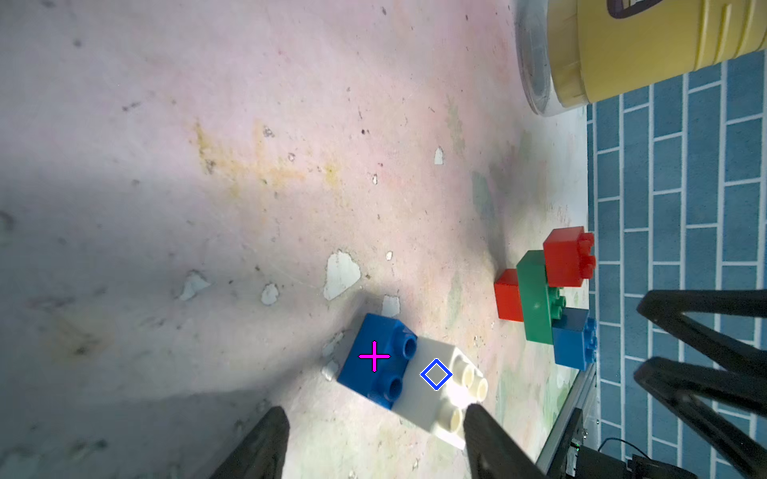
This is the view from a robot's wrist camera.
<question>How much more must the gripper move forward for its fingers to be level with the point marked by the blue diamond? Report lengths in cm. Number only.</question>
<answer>1.3</answer>
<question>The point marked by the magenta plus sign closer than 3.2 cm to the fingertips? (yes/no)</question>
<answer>Yes</answer>
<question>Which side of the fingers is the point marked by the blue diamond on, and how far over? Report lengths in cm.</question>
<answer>right 2.4</answer>
